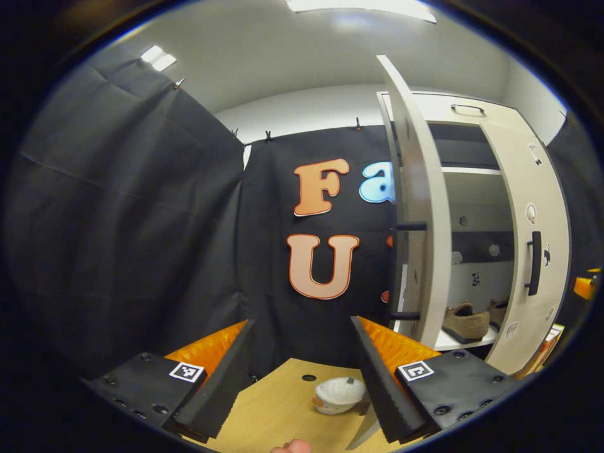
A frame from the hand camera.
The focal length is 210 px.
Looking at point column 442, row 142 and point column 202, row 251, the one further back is point column 202, row 251.
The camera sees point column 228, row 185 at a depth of 93.5 centimetres.
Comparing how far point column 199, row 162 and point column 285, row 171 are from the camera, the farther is point column 285, row 171.
